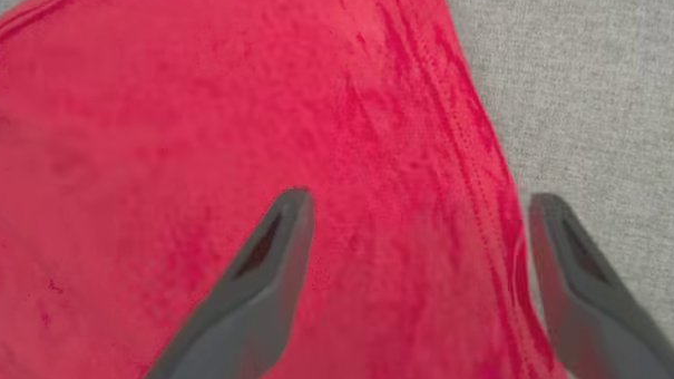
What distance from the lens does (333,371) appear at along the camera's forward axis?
200 millimetres

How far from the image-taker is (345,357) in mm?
199

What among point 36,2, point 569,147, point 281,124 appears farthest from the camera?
point 36,2

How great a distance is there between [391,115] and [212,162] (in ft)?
0.235

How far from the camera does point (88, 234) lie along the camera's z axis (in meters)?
0.222

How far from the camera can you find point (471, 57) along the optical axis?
7.46 inches

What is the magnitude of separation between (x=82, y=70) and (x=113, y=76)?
0.043 ft

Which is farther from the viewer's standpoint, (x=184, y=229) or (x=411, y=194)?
(x=184, y=229)

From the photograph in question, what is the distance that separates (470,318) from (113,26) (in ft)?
0.581

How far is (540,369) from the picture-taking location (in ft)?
0.580

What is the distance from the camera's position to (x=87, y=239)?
8.72 inches

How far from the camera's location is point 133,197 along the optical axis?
0.222m

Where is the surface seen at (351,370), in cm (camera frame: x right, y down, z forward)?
(0.6, 6.4, 19.9)

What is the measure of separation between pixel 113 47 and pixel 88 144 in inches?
1.56

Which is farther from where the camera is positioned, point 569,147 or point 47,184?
point 47,184

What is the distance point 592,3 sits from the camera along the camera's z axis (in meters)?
0.181

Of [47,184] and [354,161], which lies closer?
[354,161]

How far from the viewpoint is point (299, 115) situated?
20.6 cm

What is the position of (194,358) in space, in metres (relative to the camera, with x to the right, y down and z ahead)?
(-0.018, 0.021, 0.072)

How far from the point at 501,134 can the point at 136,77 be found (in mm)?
144

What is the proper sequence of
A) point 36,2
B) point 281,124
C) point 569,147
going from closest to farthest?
point 569,147 → point 281,124 → point 36,2

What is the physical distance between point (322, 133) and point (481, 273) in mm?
76

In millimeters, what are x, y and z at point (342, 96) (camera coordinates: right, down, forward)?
(2, -34, 201)
